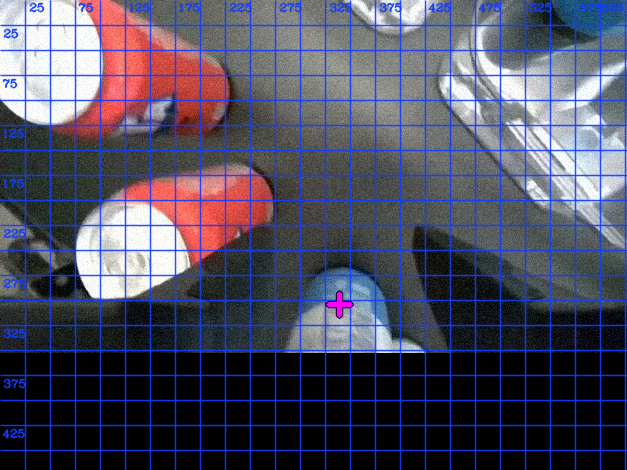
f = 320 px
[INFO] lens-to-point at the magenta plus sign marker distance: 0.20 m.
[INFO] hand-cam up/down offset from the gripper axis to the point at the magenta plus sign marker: 0.09 m down.
